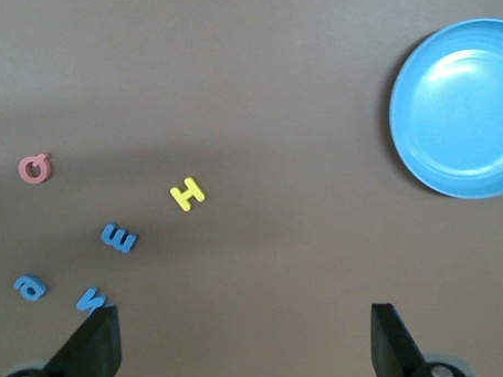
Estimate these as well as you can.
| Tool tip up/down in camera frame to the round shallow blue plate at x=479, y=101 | up |
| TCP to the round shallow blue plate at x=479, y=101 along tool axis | 32.8 centimeters |
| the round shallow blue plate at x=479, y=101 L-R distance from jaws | right 24.6 centimeters |
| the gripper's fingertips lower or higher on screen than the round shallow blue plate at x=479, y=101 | lower |
